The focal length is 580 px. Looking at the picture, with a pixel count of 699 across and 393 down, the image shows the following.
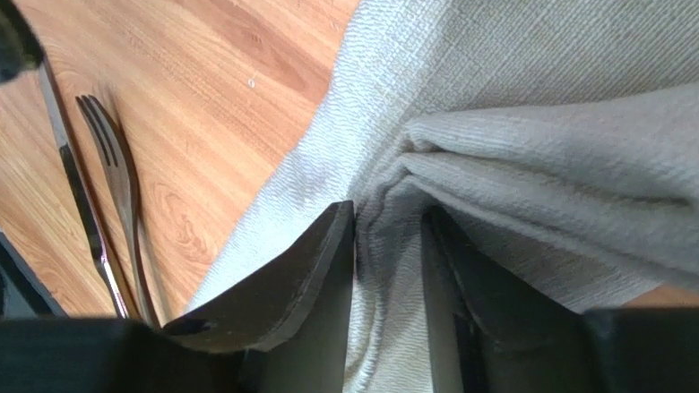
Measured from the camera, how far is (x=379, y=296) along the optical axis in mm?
152

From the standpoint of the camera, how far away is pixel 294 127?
188 mm

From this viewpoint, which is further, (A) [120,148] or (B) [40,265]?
(B) [40,265]

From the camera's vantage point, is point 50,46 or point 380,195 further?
point 50,46

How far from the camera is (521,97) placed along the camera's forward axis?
0.403ft

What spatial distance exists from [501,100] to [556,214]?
0.094 feet

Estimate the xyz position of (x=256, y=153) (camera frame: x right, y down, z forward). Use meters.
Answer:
(-0.032, -0.015, 0.206)

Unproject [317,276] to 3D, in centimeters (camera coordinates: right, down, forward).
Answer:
(-0.5, 1.3, 10.0)

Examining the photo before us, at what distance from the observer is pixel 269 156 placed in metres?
0.20

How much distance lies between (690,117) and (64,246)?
13.96 inches

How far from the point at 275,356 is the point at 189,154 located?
0.604 feet

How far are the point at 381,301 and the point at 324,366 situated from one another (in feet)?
0.17

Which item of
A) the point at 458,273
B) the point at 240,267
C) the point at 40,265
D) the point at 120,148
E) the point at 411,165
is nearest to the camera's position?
the point at 458,273

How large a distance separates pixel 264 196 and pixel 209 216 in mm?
61

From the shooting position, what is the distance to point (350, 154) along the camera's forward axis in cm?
15.2

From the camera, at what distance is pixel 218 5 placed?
193 mm

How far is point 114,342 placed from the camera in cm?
3.7

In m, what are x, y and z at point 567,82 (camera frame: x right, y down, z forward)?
(0.046, -0.024, 0.116)

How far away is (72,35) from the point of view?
26.9 centimetres

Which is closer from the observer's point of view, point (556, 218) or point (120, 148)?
point (556, 218)

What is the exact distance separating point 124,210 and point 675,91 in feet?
0.80

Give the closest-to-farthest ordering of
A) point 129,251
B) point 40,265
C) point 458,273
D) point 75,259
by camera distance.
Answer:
point 458,273 < point 129,251 < point 75,259 < point 40,265

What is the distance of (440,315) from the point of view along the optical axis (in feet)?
0.39
